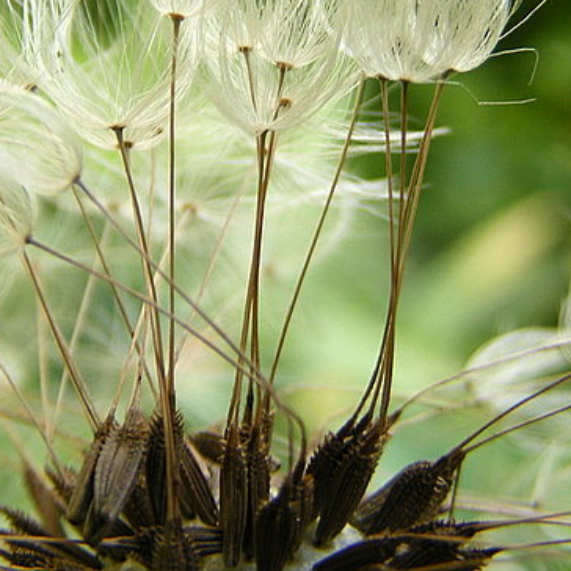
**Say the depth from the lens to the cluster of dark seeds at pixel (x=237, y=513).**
~5.1cm

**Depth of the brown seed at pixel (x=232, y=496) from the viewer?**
~5.1cm

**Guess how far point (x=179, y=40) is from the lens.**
~5.3cm

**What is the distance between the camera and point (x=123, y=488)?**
~5.1cm

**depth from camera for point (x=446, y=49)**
~5.1cm

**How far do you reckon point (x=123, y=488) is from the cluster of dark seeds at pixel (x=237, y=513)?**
~0.3cm

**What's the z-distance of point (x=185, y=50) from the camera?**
~5.3cm

